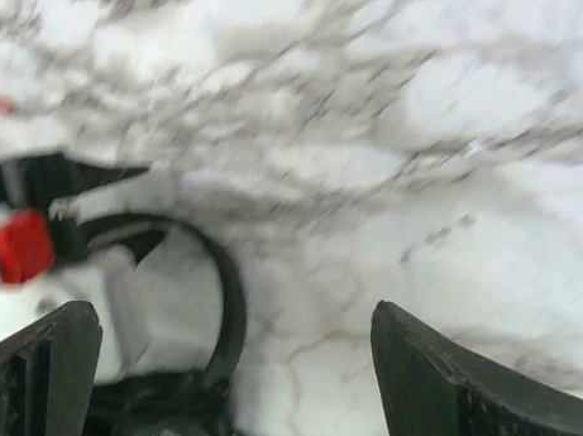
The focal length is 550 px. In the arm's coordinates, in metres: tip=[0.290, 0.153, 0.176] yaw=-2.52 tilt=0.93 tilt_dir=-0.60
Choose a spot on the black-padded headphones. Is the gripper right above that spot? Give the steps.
Black-padded headphones: at (157, 431)
Going straight down, the gripper lands at: (372, 270)
Gap right in the image ≈ -0.110 m
Gap up in the image ≈ -0.090 m
Image right, in the arm's axes = (cos(yaw), sin(yaw)) = (cos(-2.52), sin(-2.52)) = (-0.813, -0.582)
Image up, in the arm's axes = (-sin(yaw), cos(yaw)) = (0.582, -0.813)
Move = gap right × image right + gap up × image up = -0.110 × (-0.813, -0.582) + (-0.090) × (0.582, -0.813) = (0.037, 0.137) m
Goal = tip + move = (0.290, 0.153) + (0.037, 0.137) = (0.327, 0.290) m
Length of the move = √(0.037² + 0.137²) = 0.142 m
Lined up (within 0.02 m)? 0.142 ≥ 0.02, so no
